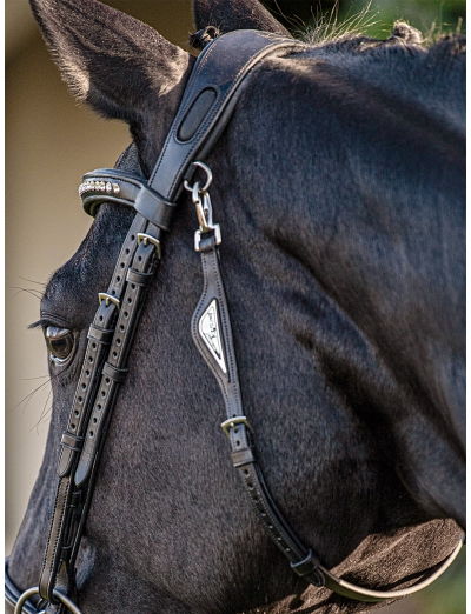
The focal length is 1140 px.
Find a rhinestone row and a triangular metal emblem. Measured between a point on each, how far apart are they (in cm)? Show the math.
Rhinestone row: at (99, 187), depth ≈ 92.5 cm
Triangular metal emblem: at (212, 334), depth ≈ 84.6 cm
Gap in the image plane ≈ 15.0 cm
Depth gap = 92.5 - 84.6 = 7.9 cm
Distance = √(gap in the image plane² + depth gap²) = √(15.0² + 7.9²) = 17.0 cm
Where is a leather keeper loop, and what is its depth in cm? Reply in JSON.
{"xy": [154, 208], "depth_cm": 87.2}
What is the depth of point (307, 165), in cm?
80.8
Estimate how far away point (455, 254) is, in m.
0.739
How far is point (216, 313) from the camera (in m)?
0.843
